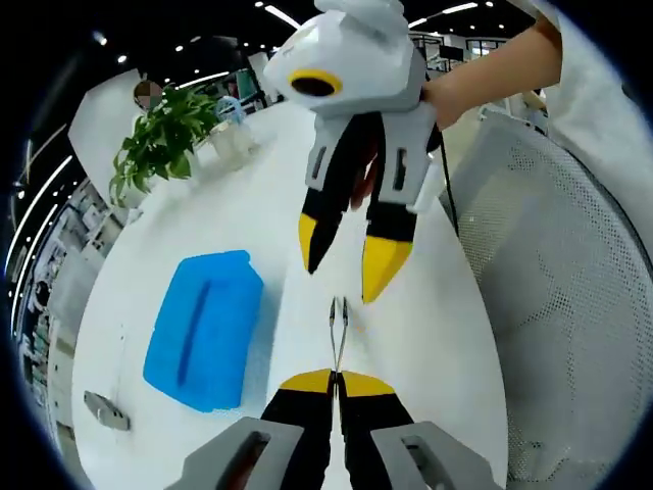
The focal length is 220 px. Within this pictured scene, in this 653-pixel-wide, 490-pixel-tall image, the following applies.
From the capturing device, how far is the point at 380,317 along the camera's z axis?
7.83 inches

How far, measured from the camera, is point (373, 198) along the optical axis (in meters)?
0.125

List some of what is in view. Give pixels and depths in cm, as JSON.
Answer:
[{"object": "container", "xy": [202, 329], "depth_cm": 22.4}]

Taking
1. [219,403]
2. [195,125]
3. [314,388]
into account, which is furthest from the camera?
[195,125]

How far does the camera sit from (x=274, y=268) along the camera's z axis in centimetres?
26.2

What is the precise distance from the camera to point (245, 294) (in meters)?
0.207

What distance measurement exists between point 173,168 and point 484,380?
27.50 inches

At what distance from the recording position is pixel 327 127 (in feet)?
0.454

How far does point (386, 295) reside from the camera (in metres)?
0.211

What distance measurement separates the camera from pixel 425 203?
0.108 meters

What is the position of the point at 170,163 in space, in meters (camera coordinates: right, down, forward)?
(-0.427, -0.254, 0.382)

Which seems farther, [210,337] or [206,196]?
[206,196]

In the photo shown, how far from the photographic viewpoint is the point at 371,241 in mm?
128

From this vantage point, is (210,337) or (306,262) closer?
(306,262)

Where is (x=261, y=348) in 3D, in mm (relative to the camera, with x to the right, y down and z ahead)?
(-79, 89, 202)

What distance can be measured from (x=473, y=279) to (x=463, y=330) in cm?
6.0

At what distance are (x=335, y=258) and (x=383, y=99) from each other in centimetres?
18.6

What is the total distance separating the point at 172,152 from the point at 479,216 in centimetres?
64.6
